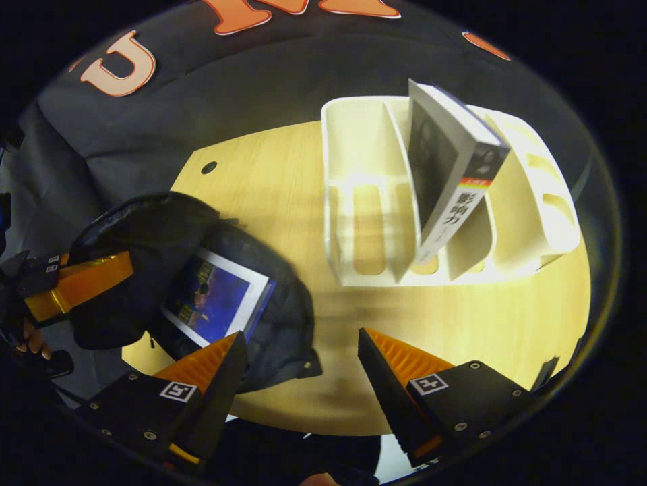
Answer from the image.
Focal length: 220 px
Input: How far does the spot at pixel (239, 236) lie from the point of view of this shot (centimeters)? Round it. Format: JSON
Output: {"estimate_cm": 34}
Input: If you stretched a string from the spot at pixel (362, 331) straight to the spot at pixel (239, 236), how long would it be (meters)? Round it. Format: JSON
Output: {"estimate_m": 0.27}
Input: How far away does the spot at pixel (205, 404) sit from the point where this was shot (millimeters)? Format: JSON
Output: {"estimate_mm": 53}
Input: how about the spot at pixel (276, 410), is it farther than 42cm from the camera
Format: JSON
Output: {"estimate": false}
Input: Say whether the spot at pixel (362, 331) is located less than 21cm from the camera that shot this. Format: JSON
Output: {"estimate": true}
